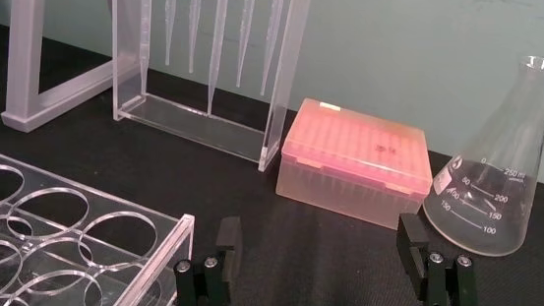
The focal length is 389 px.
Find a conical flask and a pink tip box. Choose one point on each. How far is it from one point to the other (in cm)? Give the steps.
Conical flask: at (496, 173), depth ≈ 28.7 cm
Pink tip box: at (355, 162), depth ≈ 29.3 cm
Difference in the image plane ≈ 10.4 cm
Depth difference = 29.3 - 28.7 = 0.6 cm
Total distance = sqrt(difference in the image plane^2 + depth difference^2) = sqrt(10.4^2 + 0.6^2) = 10.4 cm
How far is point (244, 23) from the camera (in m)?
0.315
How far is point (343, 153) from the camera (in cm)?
29.7
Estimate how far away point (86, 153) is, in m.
0.324
